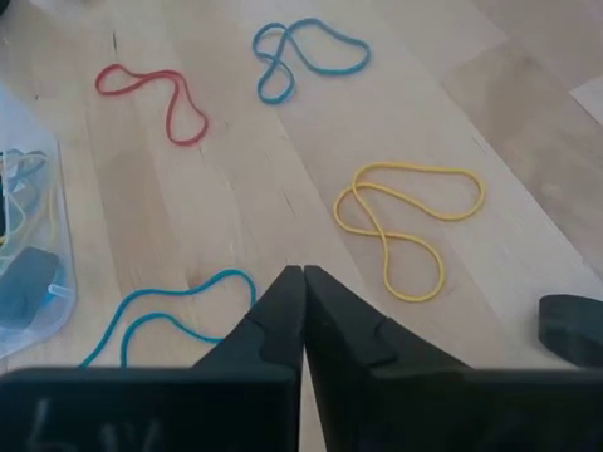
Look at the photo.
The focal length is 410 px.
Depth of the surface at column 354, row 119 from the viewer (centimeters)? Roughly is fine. roughly 26 centimeters
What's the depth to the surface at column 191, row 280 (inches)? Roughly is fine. roughly 9 inches
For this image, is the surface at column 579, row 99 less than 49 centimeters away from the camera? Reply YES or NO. YES
